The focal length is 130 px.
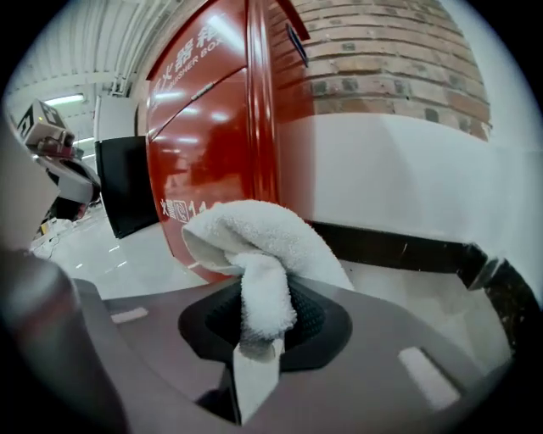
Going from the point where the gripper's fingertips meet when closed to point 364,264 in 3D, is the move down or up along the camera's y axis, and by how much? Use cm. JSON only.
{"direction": "down", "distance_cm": 7.9}

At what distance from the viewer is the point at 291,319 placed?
0.227 feet

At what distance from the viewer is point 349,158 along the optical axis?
23.6 centimetres

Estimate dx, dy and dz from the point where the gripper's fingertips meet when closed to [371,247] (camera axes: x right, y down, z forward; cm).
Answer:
(24.6, 2.7, 14.4)

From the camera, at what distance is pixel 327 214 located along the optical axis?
29.2 cm

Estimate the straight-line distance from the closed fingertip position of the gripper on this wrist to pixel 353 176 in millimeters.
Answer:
266

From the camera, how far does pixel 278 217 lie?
0.314ft

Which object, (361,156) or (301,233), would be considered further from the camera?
(361,156)

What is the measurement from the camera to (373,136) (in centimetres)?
19.8

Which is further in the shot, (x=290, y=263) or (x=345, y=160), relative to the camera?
(x=345, y=160)

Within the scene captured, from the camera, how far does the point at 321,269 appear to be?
9.3 centimetres

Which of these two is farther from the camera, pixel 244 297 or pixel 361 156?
pixel 361 156

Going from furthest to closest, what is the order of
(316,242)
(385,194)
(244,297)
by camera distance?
(385,194) > (316,242) > (244,297)

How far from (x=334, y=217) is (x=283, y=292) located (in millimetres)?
254

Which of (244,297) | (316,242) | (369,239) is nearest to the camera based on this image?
(244,297)

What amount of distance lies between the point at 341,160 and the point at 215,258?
29.2 centimetres

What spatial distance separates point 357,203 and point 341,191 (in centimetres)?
4.4

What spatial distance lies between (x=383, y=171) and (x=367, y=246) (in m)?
0.171

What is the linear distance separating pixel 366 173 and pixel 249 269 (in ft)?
0.941

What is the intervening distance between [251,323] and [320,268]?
0.212 feet

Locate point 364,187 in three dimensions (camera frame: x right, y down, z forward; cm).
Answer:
(20.3, -5.5, 23.6)

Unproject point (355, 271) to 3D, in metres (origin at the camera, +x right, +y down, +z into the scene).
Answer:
(0.212, 0.146, 0.269)

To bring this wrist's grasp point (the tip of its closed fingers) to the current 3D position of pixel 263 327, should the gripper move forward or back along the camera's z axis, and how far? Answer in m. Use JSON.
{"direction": "back", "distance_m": 0.040}

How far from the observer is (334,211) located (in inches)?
11.10

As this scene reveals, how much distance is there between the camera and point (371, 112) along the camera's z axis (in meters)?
0.194

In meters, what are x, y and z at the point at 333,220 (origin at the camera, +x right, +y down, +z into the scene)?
(0.153, 0.018, 0.287)

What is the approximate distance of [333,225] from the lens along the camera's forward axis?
0.950ft
